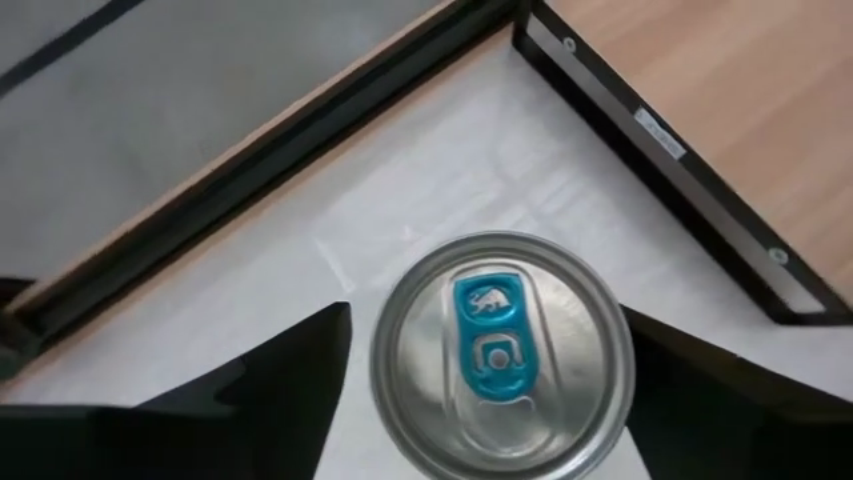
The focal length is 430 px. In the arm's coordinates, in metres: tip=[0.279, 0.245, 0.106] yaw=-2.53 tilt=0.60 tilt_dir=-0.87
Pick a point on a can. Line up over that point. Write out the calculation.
Can: at (500, 352)
Where the gripper would land: (470, 319)
Gap right in the image ~ 0.005 m
Gap up in the image ~ -0.008 m
Image right, in the arm's axes = (cos(yaw), sin(yaw)) = (cos(-2.53), sin(-2.53)) = (-0.819, -0.574)
Image up, in the arm's axes = (-sin(yaw), cos(yaw)) = (0.574, -0.819)
Move = gap right * image right + gap up * image up = 0.005 * (-0.819, -0.574) + (-0.008) * (0.574, -0.819) = (-0.009, 0.004) m
Target = tip + move = (0.279, 0.245) + (-0.009, 0.004) = (0.270, 0.249) m
Distance to move = sqrt((-0.009)**2 + 0.004**2) = 0.010 m
Lined up before moving (within 0.02 m)? 0.010 < 0.02, so yes
